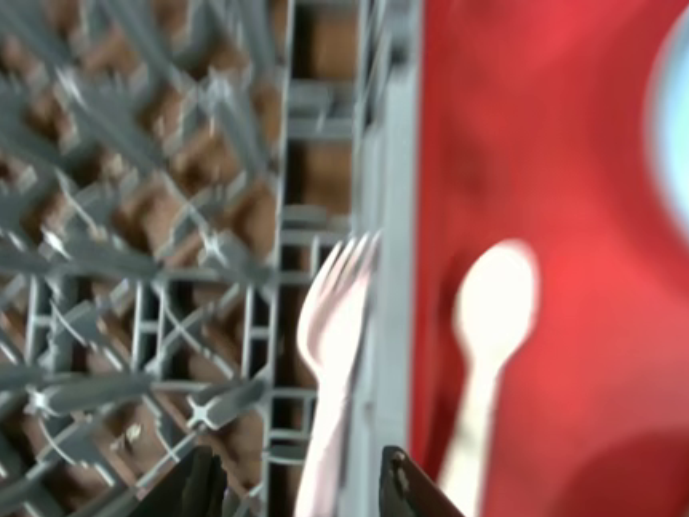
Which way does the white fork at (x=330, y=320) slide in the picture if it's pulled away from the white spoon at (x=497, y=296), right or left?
left

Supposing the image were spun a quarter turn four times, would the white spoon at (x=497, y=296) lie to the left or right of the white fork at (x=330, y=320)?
right

